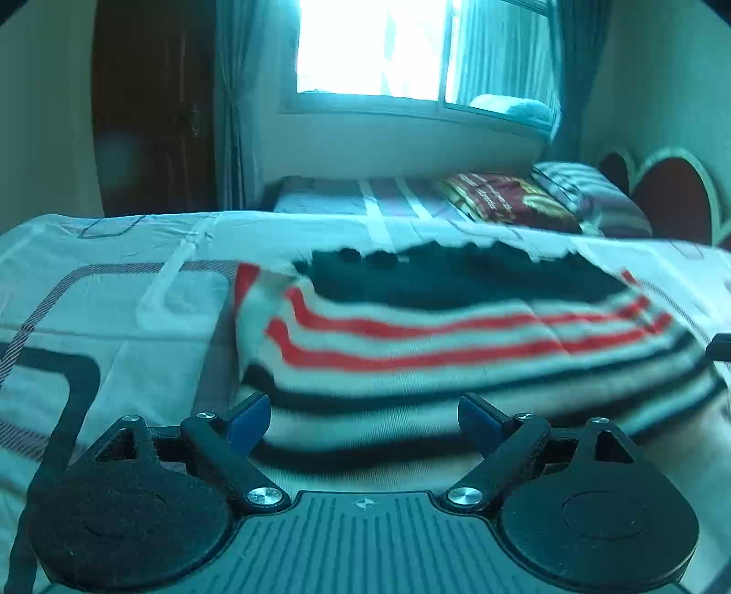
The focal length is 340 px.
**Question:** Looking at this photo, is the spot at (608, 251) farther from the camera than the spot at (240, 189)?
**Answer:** no

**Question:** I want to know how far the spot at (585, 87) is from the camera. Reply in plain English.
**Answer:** The depth is 1367 mm.

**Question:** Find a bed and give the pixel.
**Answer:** (114, 297)

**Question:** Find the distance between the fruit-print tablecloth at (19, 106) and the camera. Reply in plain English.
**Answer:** I can't see the fruit-print tablecloth here.

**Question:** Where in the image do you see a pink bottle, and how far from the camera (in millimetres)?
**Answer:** There isn't a pink bottle in this view.

